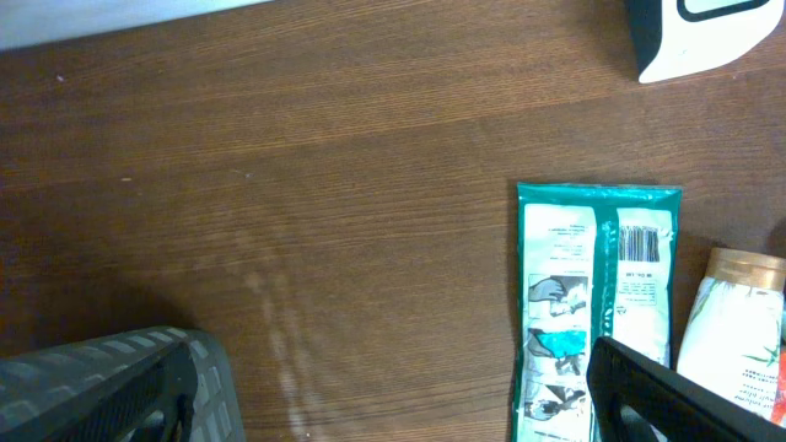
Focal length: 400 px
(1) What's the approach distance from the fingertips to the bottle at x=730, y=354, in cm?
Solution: About 16.9 cm
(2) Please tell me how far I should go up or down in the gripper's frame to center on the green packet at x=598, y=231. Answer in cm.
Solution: 8.7 cm down
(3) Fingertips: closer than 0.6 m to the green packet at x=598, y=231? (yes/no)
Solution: Yes
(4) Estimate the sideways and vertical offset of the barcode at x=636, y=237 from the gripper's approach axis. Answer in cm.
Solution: 21.1 cm right, 9.2 cm down
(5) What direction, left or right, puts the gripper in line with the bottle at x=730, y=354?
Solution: Right
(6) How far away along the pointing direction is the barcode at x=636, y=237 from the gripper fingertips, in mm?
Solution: About 233 mm
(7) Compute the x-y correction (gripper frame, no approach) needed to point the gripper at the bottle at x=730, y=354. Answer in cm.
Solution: 27.2 cm right, 16.4 cm down
